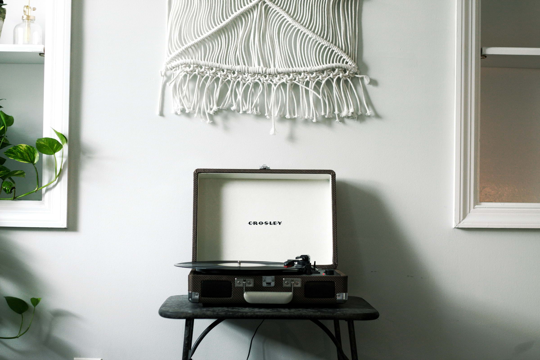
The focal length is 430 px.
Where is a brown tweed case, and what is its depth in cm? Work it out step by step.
Pixel: (304, 282)
Edge pixels: (192, 245), (347, 277)
Span in the image = √((347 − 192)² + (277 − 245)²) = 158 px
Actual span ≈ 34.9 cm
Distance = focal length × actual span / span in the image = 430 × 34.9 / 158 = 95.0 cm
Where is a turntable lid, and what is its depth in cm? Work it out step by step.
Pixel: (264, 215)
Edge pixels: (194, 213), (334, 217)
Span in the image = √((334 − 194)² + (217 − 213)²) = 140 px
Actual span ≈ 37.1 cm
Distance = focal length × actual span / span in the image = 430 × 37.1 / 140 = 114.0 cm
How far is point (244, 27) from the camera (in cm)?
118.7
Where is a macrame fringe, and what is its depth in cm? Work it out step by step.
Pixel: (268, 93)
Edge pixels: (173, 89), (364, 96)
Span in the image = √((364 − 173)² + (96 − 89)²) = 191 px
Actual span ≈ 53.4 cm
Distance = focal length × actual span / span in the image = 430 × 53.4 / 191 = 120.2 cm
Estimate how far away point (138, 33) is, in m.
1.202
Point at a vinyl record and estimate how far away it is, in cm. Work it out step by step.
Pixel: (237, 265)
Edge pixels: (174, 264), (303, 268)
Span in the image = √((303 − 174)² + (268 − 264)²) = 129 px
Actual span ≈ 29.1 cm
Distance = focal length × actual span / span in the image = 430 × 29.1 / 129 = 97.0 cm
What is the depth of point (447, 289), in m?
1.187
